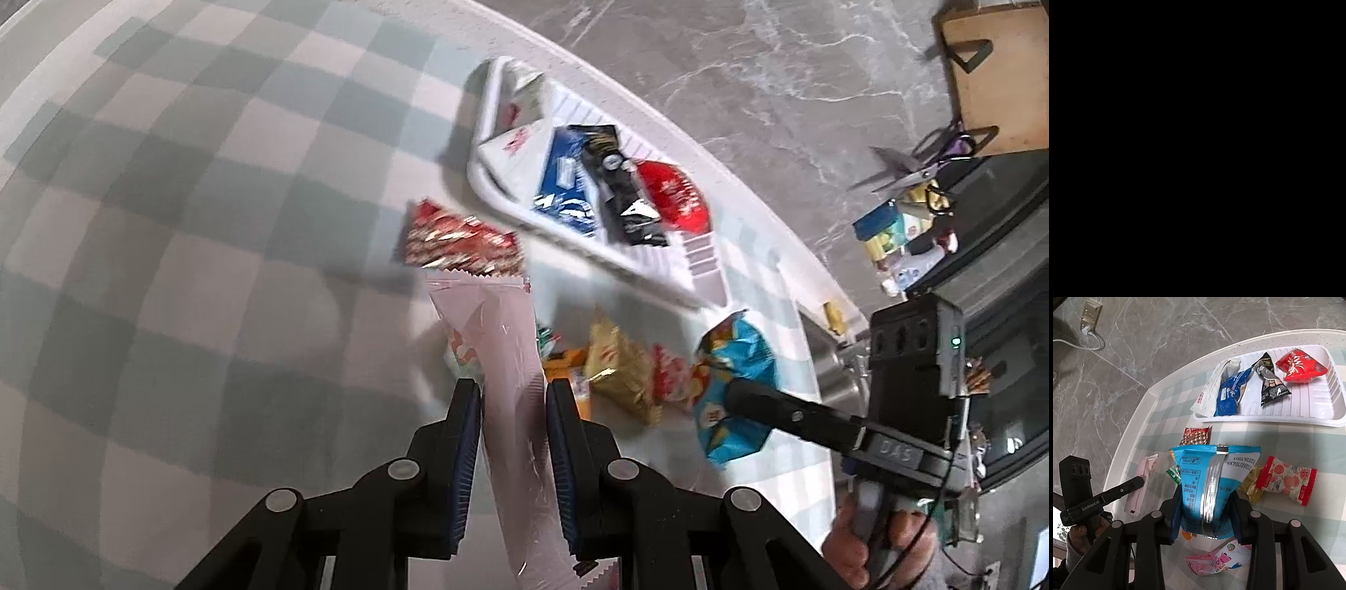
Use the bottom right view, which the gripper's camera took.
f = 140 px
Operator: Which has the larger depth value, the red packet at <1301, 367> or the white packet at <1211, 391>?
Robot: the white packet
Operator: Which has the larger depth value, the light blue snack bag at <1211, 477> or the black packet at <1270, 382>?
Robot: the black packet
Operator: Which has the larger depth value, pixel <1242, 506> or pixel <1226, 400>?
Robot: pixel <1226, 400>
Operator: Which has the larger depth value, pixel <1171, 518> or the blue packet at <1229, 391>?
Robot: the blue packet at <1229, 391>
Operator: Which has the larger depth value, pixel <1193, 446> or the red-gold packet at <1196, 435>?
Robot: the red-gold packet at <1196, 435>
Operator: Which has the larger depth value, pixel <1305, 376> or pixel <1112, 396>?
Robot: pixel <1112, 396>
